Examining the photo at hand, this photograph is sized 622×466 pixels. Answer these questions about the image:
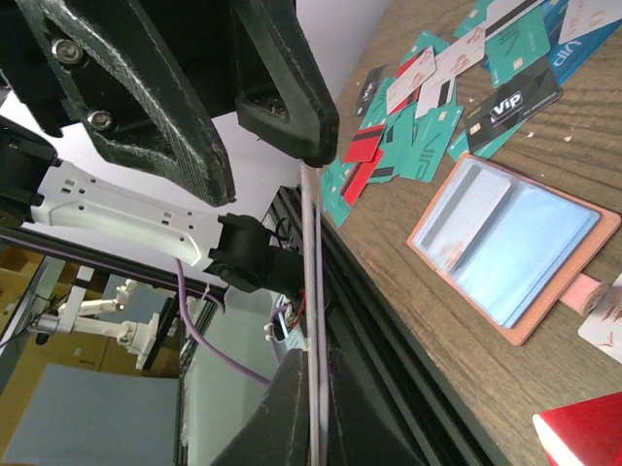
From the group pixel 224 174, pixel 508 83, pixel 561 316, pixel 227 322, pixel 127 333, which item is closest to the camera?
pixel 224 174

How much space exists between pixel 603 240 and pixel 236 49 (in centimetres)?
24.2

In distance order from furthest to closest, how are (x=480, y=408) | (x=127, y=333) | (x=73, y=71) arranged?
(x=127, y=333), (x=480, y=408), (x=73, y=71)

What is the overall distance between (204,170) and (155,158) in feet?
0.118

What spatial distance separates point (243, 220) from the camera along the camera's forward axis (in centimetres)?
49.5

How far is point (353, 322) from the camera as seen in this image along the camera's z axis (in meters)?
0.424

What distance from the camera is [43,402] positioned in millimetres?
3186

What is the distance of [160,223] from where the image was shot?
0.447 m

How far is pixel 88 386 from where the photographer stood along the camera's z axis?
3384mm

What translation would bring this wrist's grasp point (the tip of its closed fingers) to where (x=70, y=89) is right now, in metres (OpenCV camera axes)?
(-0.074, -0.078, 0.019)

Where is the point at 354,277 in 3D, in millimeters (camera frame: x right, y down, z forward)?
(55, 54, 460)

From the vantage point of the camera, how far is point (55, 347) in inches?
139.70

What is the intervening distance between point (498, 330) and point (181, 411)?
32.37 inches

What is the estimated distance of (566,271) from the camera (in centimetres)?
24.3

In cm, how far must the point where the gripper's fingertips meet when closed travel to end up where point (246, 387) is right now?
56.3

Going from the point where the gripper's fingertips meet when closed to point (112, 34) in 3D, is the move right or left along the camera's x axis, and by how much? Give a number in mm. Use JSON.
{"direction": "left", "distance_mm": 44}

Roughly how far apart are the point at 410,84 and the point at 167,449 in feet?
12.260

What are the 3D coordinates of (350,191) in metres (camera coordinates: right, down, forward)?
(0.058, -0.058, 0.536)

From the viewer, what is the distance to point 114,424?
3243 millimetres

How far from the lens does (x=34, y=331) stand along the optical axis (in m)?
0.812

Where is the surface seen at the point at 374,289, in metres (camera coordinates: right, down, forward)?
(0.072, 0.062, 0.417)

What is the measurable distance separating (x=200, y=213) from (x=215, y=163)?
0.419 meters

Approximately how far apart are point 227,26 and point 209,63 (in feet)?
0.079

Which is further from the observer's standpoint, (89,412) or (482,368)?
(89,412)

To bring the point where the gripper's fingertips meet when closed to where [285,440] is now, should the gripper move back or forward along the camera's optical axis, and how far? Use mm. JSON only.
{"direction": "back", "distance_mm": 37}

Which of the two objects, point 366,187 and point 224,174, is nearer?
point 224,174
